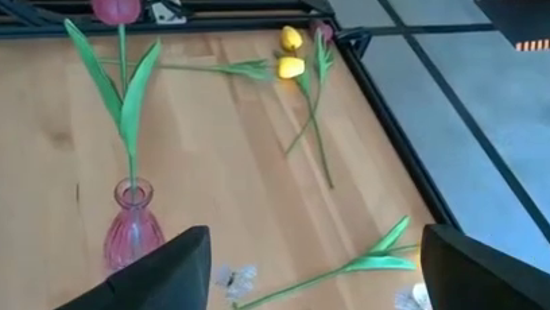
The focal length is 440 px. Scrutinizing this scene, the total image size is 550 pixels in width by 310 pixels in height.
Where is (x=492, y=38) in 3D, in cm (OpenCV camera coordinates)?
(132.4, -70.8, 268.0)

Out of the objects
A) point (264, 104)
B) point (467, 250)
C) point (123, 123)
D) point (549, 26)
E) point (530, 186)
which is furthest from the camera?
point (549, 26)

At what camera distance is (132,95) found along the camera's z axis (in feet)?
1.173

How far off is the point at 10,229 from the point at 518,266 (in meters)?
0.557

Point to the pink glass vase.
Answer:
(127,225)

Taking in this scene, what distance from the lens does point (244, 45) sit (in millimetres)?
788

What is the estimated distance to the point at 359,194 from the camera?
65.0 centimetres

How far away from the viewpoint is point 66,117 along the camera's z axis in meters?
0.613

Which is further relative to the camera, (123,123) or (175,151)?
(175,151)

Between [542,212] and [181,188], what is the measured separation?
1.903m

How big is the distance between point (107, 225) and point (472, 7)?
115.53 inches

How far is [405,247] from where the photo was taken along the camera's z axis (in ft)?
1.999

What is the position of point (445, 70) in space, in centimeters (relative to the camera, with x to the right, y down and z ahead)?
(92.1, -45.4, 238.2)

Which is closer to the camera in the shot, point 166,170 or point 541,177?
point 166,170

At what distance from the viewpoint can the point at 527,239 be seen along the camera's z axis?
1823 mm

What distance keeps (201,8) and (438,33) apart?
2.134 m

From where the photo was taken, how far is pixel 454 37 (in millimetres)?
2602

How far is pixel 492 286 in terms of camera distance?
0.077 metres
